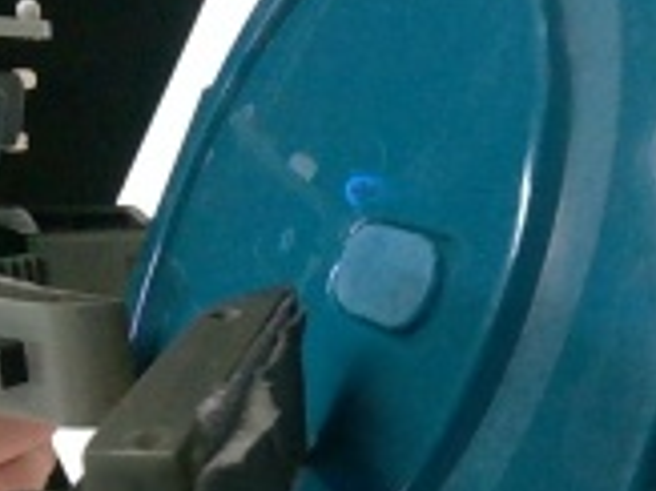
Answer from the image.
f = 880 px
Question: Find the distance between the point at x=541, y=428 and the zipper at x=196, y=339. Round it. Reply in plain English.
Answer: I can't spot any zipper.

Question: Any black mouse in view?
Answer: No

